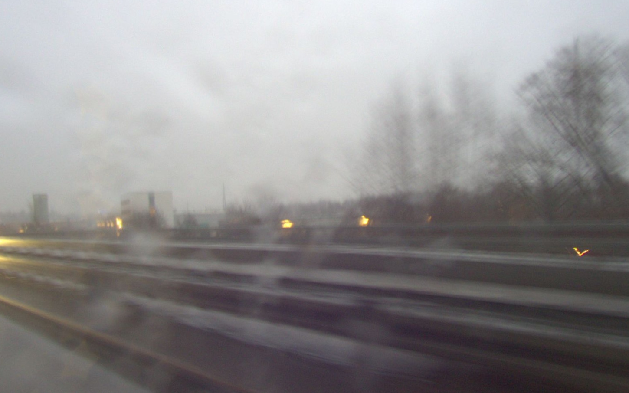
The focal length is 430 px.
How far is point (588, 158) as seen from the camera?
111 feet

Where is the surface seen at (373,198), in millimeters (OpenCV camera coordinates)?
(3347, 104, 24834)

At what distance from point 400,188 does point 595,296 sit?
1879 centimetres

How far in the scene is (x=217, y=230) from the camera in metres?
21.1

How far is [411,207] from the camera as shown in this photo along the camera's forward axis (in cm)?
2371

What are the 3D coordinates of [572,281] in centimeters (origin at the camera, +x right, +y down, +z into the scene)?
(165, 53, 283)

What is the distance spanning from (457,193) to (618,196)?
15.4 metres

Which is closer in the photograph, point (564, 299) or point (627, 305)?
point (627, 305)

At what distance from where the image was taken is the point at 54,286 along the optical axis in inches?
389

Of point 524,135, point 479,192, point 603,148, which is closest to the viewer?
point 524,135

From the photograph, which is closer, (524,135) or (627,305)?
(627,305)

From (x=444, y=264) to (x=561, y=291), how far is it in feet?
2.60

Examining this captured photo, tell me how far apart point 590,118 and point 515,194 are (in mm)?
13365

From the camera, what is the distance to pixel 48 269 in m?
8.40

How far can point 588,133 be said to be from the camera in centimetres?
3131

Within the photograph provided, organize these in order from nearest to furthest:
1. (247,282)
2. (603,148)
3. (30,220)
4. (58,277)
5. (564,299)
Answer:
1. (564,299)
2. (58,277)
3. (247,282)
4. (603,148)
5. (30,220)

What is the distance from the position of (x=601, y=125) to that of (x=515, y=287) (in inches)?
1244

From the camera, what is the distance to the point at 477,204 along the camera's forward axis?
71.2 ft

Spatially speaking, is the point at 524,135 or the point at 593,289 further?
the point at 524,135

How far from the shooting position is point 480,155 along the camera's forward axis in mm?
20917

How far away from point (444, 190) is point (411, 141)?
316 centimetres

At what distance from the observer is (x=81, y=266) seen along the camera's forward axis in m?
8.70

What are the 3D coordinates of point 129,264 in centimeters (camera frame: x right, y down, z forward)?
(-319, 113, 723)
